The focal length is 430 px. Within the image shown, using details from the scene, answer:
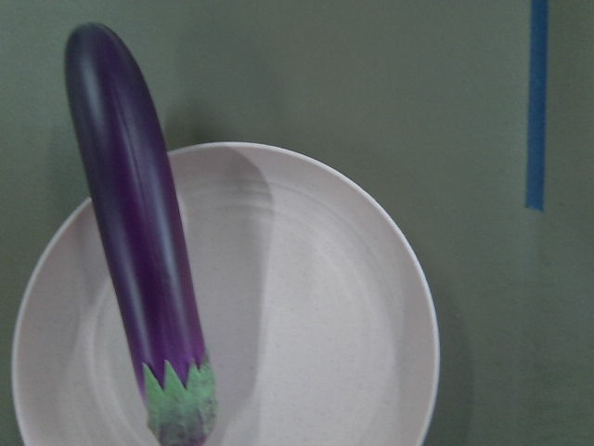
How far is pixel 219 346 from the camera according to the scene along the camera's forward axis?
252 millimetres

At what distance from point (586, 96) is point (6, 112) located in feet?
1.23

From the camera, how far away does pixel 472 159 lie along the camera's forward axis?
25.9 centimetres

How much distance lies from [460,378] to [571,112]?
0.17 meters

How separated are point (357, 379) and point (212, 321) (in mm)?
90

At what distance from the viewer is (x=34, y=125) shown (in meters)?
0.29

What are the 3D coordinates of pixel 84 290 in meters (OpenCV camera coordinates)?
(-0.126, 0.038, 0.256)

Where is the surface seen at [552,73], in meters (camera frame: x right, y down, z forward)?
(0.156, -0.092, 0.262)

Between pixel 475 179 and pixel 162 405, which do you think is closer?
pixel 162 405

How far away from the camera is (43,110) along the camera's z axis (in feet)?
0.96

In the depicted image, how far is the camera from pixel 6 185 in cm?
28.6

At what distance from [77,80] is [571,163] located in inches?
10.82

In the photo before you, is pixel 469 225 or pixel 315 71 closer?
pixel 469 225

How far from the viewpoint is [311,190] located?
249 mm

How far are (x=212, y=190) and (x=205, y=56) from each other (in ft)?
0.31

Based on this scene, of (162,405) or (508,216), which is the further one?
(508,216)

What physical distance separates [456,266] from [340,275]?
0.221ft

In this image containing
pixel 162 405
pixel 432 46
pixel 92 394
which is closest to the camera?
pixel 162 405

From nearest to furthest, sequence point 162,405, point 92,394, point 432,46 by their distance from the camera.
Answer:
point 162,405 → point 92,394 → point 432,46

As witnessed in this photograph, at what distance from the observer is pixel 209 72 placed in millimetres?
284

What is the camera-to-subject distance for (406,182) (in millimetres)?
261

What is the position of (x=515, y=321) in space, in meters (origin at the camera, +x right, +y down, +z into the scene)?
(0.123, 0.054, 0.242)

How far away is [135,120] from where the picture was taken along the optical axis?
21.4 cm
